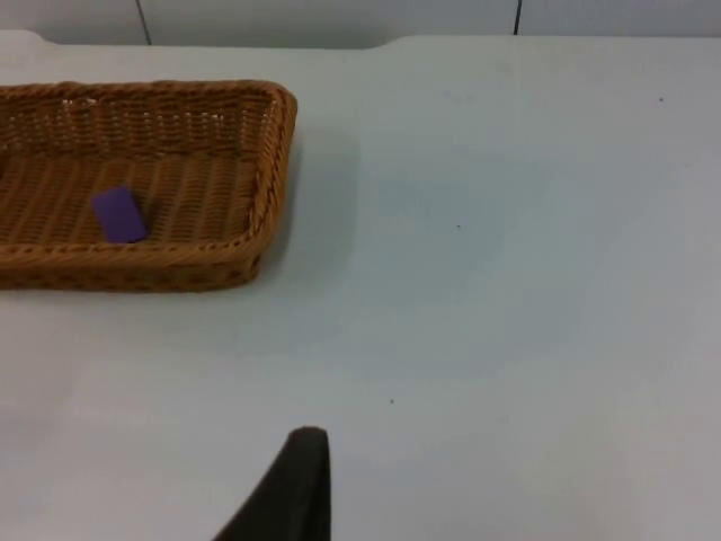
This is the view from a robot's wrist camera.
Give the pixel coordinates of the block. Answer "missing" if you can't see it.
=> (x=118, y=215)
Where in the image can you see the basket? Answer "missing" if you can't see it.
=> (x=275, y=169)
What's the z-distance of the spot at pixel (x=270, y=309) from the camera?
=> 485 mm.
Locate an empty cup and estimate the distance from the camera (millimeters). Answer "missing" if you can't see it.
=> missing
